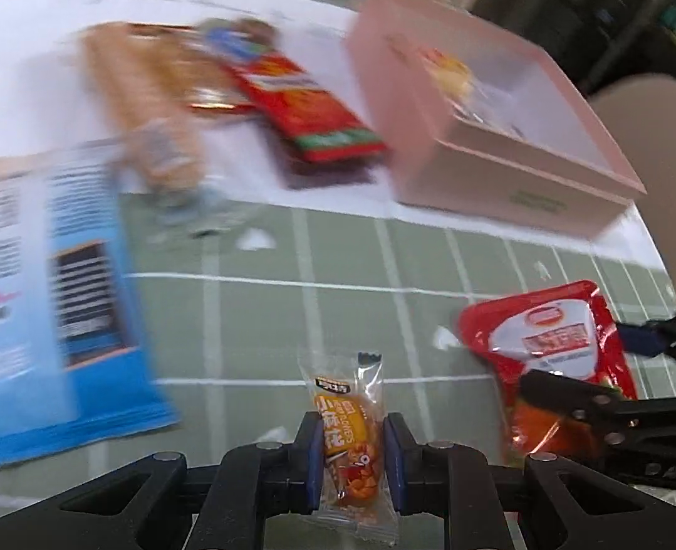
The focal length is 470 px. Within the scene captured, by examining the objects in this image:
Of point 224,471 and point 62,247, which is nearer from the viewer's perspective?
point 224,471

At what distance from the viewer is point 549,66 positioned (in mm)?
401

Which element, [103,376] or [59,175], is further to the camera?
[59,175]

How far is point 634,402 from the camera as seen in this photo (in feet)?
0.491

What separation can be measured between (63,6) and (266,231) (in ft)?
0.925

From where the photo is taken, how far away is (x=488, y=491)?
7.7cm

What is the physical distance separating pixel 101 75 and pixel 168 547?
24.6 cm

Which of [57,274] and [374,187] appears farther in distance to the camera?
[374,187]

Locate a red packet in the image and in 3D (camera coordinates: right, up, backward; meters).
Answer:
[310,105], at (-0.017, 0.107, -0.282)

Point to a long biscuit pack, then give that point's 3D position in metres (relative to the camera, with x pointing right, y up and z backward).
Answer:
(141, 92), at (-0.101, 0.096, -0.215)

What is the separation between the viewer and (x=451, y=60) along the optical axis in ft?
1.145

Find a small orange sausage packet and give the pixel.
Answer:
(351, 443)

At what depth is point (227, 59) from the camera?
274mm

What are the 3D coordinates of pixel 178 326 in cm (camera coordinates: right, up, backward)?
(-6.7, -2.1, -18.8)

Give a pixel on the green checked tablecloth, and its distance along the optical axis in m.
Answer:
(285, 299), 0.214 m

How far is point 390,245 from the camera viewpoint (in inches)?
10.16

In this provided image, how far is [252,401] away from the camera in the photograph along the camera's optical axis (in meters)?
0.182

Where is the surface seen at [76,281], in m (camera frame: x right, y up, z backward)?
(-0.103, -0.001, -0.166)

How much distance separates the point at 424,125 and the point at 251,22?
0.176m

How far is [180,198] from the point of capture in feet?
0.736

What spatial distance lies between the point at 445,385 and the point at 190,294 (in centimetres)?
12.7

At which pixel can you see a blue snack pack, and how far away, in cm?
(41,299), 15.6 cm
